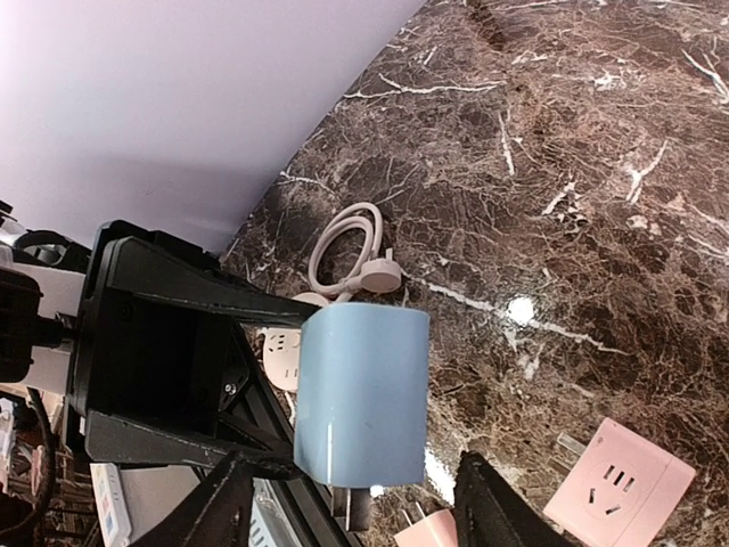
- distance the surface at 226,529 to the surface at 621,210: 30.8 centimeters.
- dist the surface at 570,319 to the surface at 100,498: 78.3 centimeters.
- camera range to the surface at 251,161: 61.8 centimeters.
- the surface at 437,329 distance from lens: 31.4 centimeters.
- camera-to-surface at 621,210 distance: 24.6 centimeters.
- camera range to the surface at 388,500: 27.3 centimeters.
